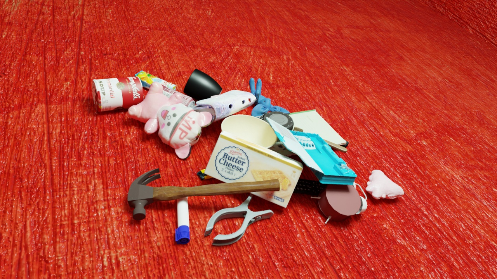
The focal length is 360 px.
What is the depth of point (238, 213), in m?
0.755
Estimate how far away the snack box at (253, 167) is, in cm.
83.4
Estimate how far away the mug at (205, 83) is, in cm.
110.5
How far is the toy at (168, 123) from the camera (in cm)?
93.0
